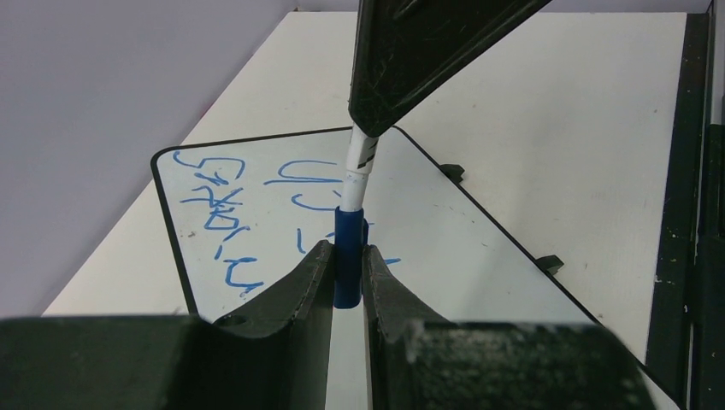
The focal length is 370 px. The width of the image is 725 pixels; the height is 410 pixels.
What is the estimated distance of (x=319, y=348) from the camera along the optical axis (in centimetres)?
10.0

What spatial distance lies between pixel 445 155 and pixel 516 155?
8.7 cm

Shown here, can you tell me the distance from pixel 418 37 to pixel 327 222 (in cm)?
24.0

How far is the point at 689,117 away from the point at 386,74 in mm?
488

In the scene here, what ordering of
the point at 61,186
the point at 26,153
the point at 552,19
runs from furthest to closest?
the point at 552,19 → the point at 61,186 → the point at 26,153

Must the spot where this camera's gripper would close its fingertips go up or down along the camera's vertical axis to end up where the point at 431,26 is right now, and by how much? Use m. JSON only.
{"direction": "up", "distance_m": 0.072}

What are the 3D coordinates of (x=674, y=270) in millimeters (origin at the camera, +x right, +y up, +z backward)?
(300, -58, -349)

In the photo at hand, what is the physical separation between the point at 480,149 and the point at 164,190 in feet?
1.20

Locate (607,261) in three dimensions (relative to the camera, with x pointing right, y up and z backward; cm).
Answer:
(24.4, -5.2, -36.2)

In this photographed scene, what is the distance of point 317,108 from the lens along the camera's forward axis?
0.61 metres

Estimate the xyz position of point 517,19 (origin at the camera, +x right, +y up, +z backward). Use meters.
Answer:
(0.045, 0.055, -0.105)

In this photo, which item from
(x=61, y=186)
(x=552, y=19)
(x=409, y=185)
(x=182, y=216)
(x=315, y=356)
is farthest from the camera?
(x=552, y=19)

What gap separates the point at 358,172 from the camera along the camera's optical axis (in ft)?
0.43

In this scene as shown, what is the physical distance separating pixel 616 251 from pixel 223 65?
70.1 cm

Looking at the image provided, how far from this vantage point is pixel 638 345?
32.0 centimetres

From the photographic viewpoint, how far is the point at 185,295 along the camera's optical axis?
257 mm

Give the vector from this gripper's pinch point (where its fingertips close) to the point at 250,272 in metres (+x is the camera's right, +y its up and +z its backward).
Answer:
(-0.078, -0.031, -0.132)

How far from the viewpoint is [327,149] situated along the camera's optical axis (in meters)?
0.42

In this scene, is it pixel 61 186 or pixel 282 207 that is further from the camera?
pixel 61 186

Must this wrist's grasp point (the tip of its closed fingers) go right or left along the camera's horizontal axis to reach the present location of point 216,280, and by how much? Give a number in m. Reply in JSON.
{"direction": "left", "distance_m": 0.100}

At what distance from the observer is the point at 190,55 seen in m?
0.64

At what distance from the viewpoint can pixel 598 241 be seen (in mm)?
375

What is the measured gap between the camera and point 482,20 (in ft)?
0.36

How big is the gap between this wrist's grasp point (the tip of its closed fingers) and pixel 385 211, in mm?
218

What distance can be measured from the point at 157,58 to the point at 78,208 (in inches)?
10.46

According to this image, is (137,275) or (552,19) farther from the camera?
(552,19)

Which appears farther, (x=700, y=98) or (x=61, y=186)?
(x=61, y=186)
